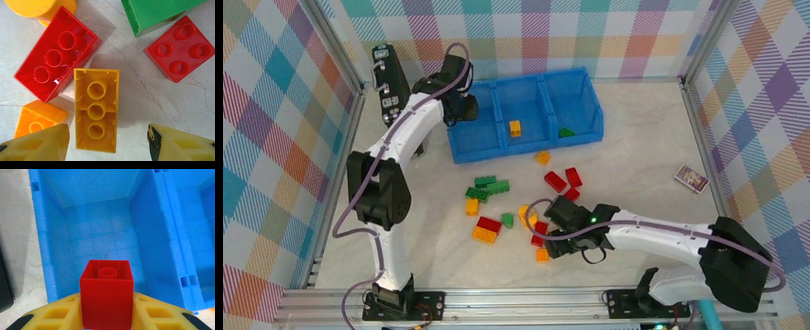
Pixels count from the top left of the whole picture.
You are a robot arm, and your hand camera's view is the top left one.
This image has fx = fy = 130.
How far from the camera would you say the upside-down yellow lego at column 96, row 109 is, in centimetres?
10.7 cm
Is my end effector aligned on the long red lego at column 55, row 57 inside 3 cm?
no
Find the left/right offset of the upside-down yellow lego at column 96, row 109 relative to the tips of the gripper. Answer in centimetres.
0.9 cm left
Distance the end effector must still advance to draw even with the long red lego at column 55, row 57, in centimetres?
2.9 cm
